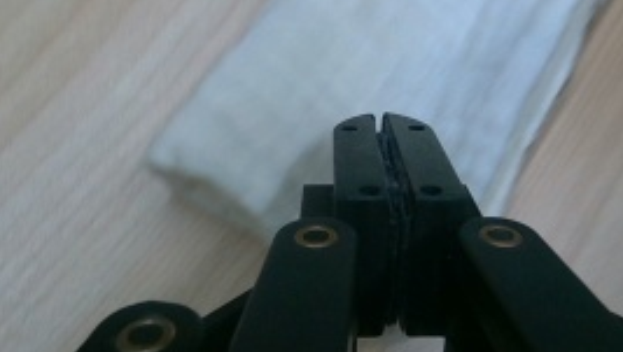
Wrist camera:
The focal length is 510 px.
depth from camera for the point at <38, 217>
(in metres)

Maybe 0.116 m.

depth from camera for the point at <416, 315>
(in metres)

Maybe 0.082 m.

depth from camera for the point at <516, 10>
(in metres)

Maybe 0.140 m.

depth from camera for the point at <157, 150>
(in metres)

Maybe 0.122 m.

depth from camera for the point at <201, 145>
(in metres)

Maybe 0.123 m.

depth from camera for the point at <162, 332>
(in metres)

Maybe 0.062 m.

